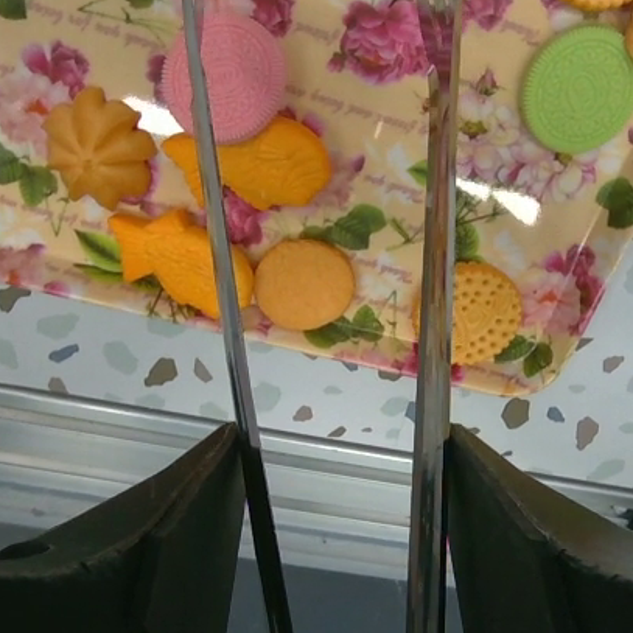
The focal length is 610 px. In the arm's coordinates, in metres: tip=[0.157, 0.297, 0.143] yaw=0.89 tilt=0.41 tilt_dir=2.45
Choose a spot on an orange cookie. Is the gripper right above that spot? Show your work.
Orange cookie: pixel (304, 277)
Going straight down, the gripper lands at: (346, 278)
Error right in the image ≈ -0.018 m
Error up in the image ≈ 0.001 m
Image right, in the arm's axes = (cos(yaw), sin(yaw)) = (cos(0.89), sin(0.89)) = (0.629, 0.777)
Image up, in the arm's axes = (-sin(yaw), cos(yaw)) = (-0.777, 0.629)
Move = error right · image right + error up · image up = -0.018 · (0.629, 0.777) + 0.001 · (-0.777, 0.629) = (-0.012, -0.013) m
Goal = tip + move = (0.157, 0.297) + (-0.012, -0.013) = (0.145, 0.284) m
Distance to move = √((-0.012)² + (-0.013)²) = 0.018 m
Lined up (within 0.02 m)? 0.018 < 0.02, so yes
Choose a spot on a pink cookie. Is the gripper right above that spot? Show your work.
Pink cookie: pixel (241, 56)
Going straight down, the gripper lands at: (346, 278)
Error right in the image ≈ -0.035 m
Error up in the image ≈ 0.085 m
Image right, in the arm's axes = (cos(yaw), sin(yaw)) = (cos(0.89), sin(0.89)) = (0.629, 0.777)
Image up, in the arm's axes = (-sin(yaw), cos(yaw)) = (-0.777, 0.629)
Move = error right · image right + error up · image up = -0.035 · (0.629, 0.777) + 0.085 · (-0.777, 0.629) = (-0.088, 0.026) m
Goal = tip + move = (0.157, 0.297) + (-0.088, 0.026) = (0.069, 0.323) m
Distance to move = √((-0.088)² + 0.026²) = 0.092 m
Lined up (within 0.02 m)? 0.092 ≥ 0.02, so no
